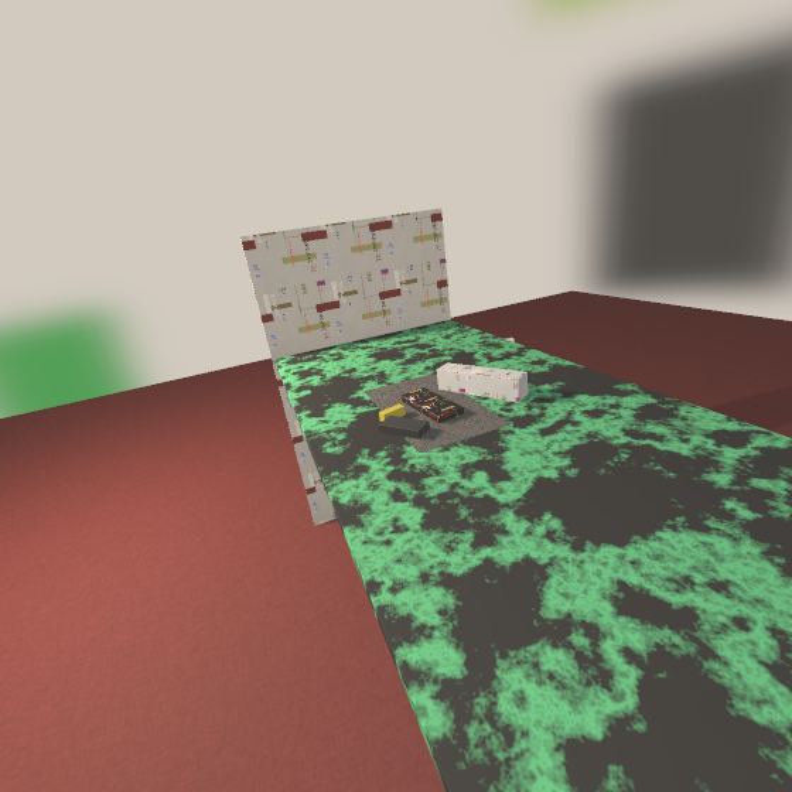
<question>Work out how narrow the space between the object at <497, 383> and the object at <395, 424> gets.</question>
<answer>approximately 9 inches</answer>
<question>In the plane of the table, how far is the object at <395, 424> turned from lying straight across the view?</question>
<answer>approximately 32 degrees</answer>
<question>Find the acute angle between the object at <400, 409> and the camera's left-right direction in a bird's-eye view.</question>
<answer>approximately 36 degrees</answer>
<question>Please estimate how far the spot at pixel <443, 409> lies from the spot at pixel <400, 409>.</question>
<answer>approximately 5 inches</answer>
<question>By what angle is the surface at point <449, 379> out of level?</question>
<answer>approximately 90 degrees</answer>
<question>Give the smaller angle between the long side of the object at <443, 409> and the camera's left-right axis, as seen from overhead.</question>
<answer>approximately 61 degrees</answer>
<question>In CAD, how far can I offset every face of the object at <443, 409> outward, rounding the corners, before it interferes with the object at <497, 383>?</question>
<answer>approximately 2 inches</answer>
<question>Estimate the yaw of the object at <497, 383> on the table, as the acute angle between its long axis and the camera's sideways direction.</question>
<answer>approximately 39 degrees</answer>
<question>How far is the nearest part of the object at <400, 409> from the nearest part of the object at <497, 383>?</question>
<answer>approximately 7 inches</answer>
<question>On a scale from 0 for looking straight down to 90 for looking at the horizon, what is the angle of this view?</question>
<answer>approximately 67 degrees</answer>
